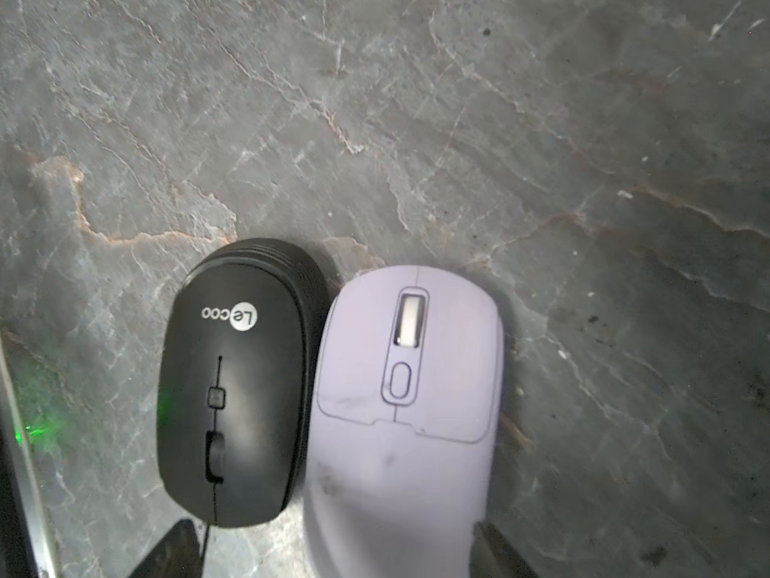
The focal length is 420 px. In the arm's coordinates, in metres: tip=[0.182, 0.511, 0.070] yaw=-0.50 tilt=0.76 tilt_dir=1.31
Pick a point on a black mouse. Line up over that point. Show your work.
Black mouse: pixel (240, 382)
Going straight down, the gripper lands at: (357, 521)
Gap right in the picture ~ -0.041 m
Gap up in the picture ~ 0.036 m
Picture right, in the arm's axes = (cos(yaw), sin(yaw)) = (cos(-0.50), sin(-0.50)) = (0.878, -0.479)
Picture up, in the arm's axes = (-sin(yaw), cos(yaw)) = (0.479, 0.878)
Move = gap right * picture right + gap up * picture up = -0.041 * (0.878, -0.479) + 0.036 * (0.479, 0.878) = (-0.019, 0.051) m
Goal = tip + move = (0.182, 0.511) + (-0.019, 0.051) = (0.163, 0.562) m
Length of the move = sqrt((-0.019)**2 + 0.051**2) = 0.054 m
Lined up to begin with (within 0.02 m)? 0.054 >= 0.02, so no
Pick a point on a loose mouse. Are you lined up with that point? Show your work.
Loose mouse: pixel (404, 441)
Going straight down, the gripper lands at: (357, 521)
Gap right in the picture ~ 0.013 m
Gap up in the picture ~ 0.020 m
Picture right, in the arm's axes = (cos(yaw), sin(yaw)) = (cos(-0.50), sin(-0.50)) = (0.878, -0.479)
Picture up, in the arm's axes = (-sin(yaw), cos(yaw)) = (0.479, 0.878)
Move = gap right * picture right + gap up * picture up = 0.013 * (0.878, -0.479) + 0.020 * (0.479, 0.878) = (0.021, 0.011) m
Goal = tip + move = (0.182, 0.511) + (0.021, 0.011) = (0.203, 0.522) m
Length of the move = sqrt(0.021**2 + 0.011**2) = 0.024 m
Lined up (within 0.02 m)? 0.024 >= 0.02, so no
